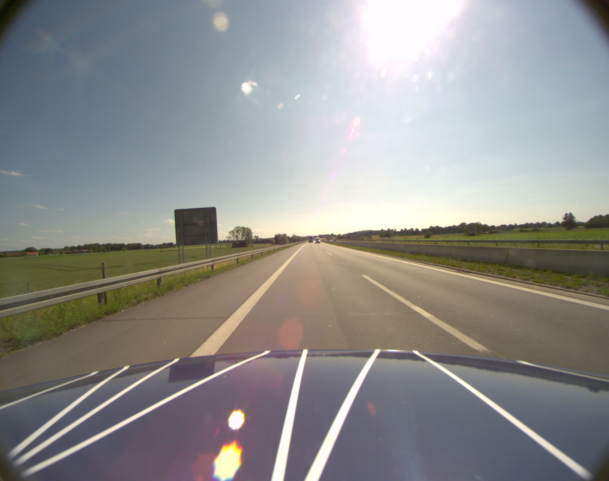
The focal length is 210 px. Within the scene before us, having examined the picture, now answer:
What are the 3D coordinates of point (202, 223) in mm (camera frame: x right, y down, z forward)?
(-6757, -1287, 13972)

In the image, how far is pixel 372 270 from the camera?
35.8ft

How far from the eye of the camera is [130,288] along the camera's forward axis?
19.0 feet

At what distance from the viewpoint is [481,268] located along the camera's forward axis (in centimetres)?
948

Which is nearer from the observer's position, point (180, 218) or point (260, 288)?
point (260, 288)

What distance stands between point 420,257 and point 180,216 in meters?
16.4

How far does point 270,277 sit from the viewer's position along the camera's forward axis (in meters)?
9.54

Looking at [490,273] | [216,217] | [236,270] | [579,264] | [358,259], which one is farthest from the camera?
[358,259]

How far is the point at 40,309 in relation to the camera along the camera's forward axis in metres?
3.90

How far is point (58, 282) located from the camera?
1552 centimetres

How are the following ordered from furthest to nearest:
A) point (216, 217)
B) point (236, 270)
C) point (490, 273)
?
point (216, 217) → point (236, 270) → point (490, 273)

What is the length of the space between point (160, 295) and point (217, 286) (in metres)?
1.84

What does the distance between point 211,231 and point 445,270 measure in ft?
44.5

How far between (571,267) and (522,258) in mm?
1548

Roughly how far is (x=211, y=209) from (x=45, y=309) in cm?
1060

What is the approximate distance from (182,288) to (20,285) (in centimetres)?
1792

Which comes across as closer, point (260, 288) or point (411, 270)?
point (260, 288)

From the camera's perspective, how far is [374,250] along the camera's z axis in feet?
78.6

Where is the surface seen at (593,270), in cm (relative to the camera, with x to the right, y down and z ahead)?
(835, 80, 619)

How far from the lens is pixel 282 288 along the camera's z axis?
24.4ft

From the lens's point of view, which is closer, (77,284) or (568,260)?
(568,260)

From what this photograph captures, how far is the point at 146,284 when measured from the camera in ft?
21.0

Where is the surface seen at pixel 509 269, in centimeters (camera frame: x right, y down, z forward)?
(813, 104, 855)
